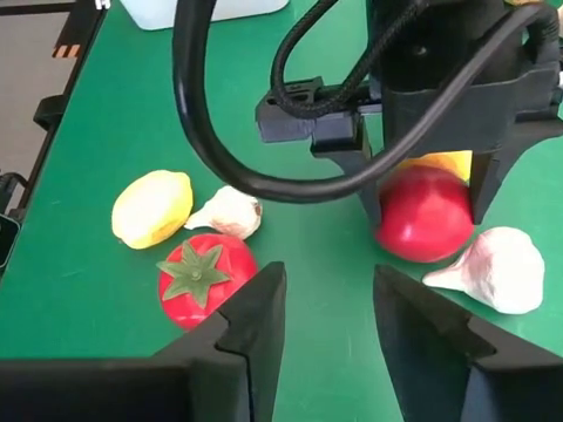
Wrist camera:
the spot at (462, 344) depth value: 0.06 metres.
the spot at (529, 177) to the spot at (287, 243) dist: 0.20 metres.
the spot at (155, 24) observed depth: 0.42 metres.
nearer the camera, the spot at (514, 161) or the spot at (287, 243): The spot at (514, 161).
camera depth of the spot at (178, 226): 0.31 metres.
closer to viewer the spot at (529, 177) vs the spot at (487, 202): The spot at (487, 202).
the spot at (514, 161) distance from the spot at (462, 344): 0.17 metres.
